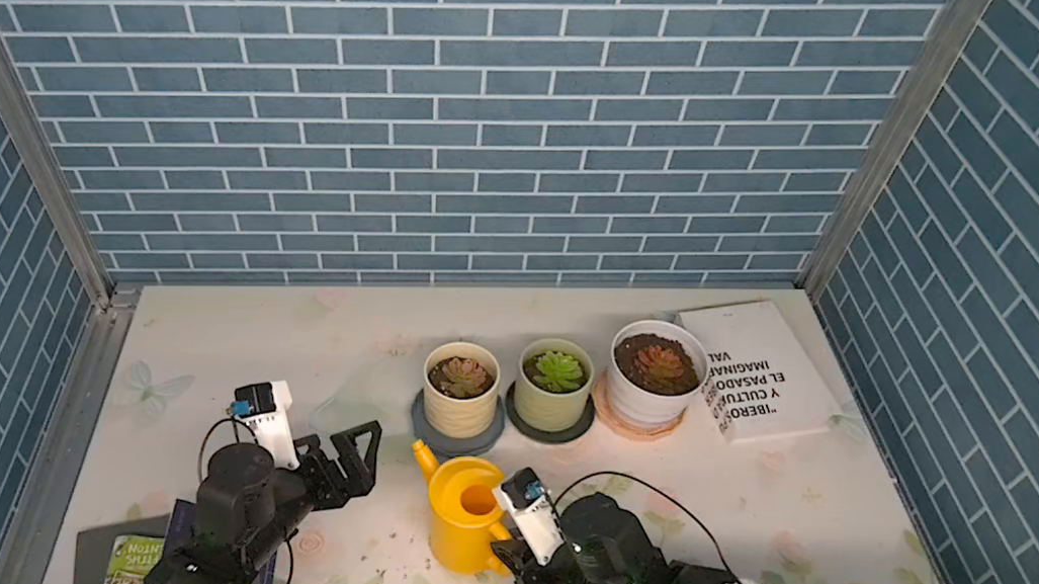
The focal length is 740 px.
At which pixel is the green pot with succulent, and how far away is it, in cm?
(554, 376), 101.9 cm
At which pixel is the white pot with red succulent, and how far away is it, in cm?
(658, 371), 99.9 cm
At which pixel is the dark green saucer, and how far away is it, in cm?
(513, 417), 105.3 cm
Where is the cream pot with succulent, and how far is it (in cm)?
(459, 380), 101.0 cm
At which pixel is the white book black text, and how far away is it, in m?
(763, 383), 1.062 m
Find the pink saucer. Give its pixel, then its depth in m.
(618, 426), 1.048 m
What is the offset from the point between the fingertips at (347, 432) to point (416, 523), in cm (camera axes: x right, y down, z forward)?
7.5, 13.1, 12.5
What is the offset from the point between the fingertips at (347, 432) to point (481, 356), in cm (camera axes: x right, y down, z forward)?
16.4, -8.4, 19.8
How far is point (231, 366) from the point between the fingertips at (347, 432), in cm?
33.1
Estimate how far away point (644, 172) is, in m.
1.094
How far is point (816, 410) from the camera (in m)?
1.042
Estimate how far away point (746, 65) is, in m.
0.976
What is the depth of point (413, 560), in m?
0.935
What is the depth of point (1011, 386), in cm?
85.2
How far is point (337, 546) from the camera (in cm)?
94.6
